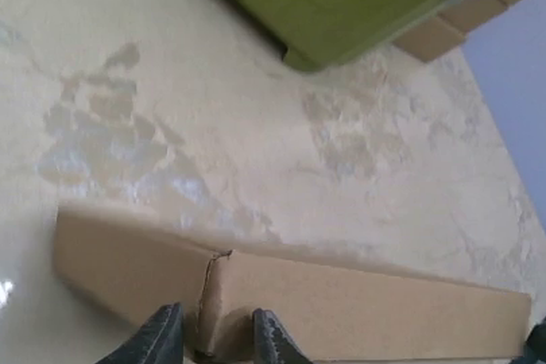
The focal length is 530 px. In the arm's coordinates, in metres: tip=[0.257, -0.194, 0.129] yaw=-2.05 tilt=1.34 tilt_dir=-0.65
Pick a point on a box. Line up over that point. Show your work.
Box: at (373, 302)
Where the gripper would land: (217, 319)
Gap right in the image ≈ 0.064 m
Gap up in the image ≈ 0.016 m
Image right, in the arm's axes = (cos(yaw), sin(yaw)) = (cos(-2.05), sin(-2.05)) = (-0.461, -0.887)
Image up, in the arm's axes = (-sin(yaw), cos(yaw)) = (0.887, -0.461)
Move = gap right × image right + gap up × image up = 0.064 × (-0.461, -0.887) + 0.016 × (0.887, -0.461) = (-0.015, -0.064) m
New position = tip + move = (0.257, -0.194) + (-0.015, -0.064) = (0.242, -0.258) m
Length of the move = √((-0.015)² + (-0.064)²) = 0.066 m
Lined up before moving (within 0.02 m)? 0.066 ≥ 0.02, so no
